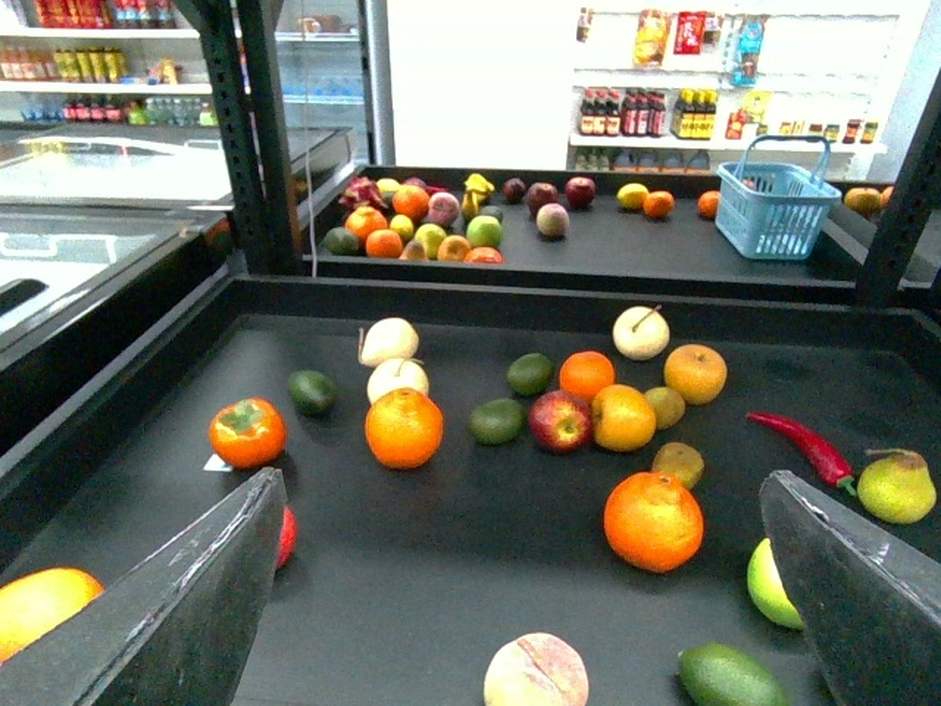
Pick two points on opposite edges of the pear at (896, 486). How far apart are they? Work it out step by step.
Actual size ≈ 8.6 cm
Opposite edges: (896, 449), (896, 524)
Apparent size = 524 − 449 = 75 px
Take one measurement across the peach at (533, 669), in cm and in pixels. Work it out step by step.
Actual size ≈ 7.9 cm
Opposite edges: (488, 669), (585, 669)
Apparent size = 585 − 488 = 97 px
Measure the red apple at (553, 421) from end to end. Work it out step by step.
Actual size ≈ 8.2 cm
Opposite edges: (528, 421), (591, 421)
Apparent size = 591 − 528 = 63 px
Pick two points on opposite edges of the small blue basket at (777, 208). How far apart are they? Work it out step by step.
Actual size ≈ 32.5 cm
Opposite edges: (720, 196), (839, 200)
Apparent size = √((839 − 720)² + (200 − 196)²) = 119 px
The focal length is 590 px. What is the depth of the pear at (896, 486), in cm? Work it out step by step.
Depth = focal length × actual size ÷ apparent size = 590 × 8.6 ÷ 75 = 67.7 cm
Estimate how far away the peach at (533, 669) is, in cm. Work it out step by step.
Depth = focal length × actual size ÷ apparent size = 590 × 7.9 ÷ 97 = 48.1 cm
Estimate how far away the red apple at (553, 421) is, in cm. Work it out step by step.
Depth = focal length × actual size ÷ apparent size = 590 × 8.2 ÷ 63 = 76.8 cm
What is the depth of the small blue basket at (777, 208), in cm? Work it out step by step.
Depth = focal length × actual size ÷ apparent size = 590 × 32.5 ÷ 119 = 161.1 cm
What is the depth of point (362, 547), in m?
0.645
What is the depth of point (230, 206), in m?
1.145
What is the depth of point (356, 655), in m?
0.538
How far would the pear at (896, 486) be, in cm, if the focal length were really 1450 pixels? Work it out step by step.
Depth = focal length × actual size ÷ apparent size = 1450 × 8.6 ÷ 75 = 166.3 cm
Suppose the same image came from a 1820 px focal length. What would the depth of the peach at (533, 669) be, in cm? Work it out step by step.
Depth = focal length × actual size ÷ apparent size = 1820 × 7.9 ÷ 97 = 148.2 cm
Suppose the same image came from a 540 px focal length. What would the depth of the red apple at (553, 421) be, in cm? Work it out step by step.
Depth = focal length × actual size ÷ apparent size = 540 × 8.2 ÷ 63 = 70.3 cm
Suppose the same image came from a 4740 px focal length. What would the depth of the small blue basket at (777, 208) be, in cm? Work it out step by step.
Depth = focal length × actual size ÷ apparent size = 4740 × 32.5 ÷ 119 = 1294.5 cm
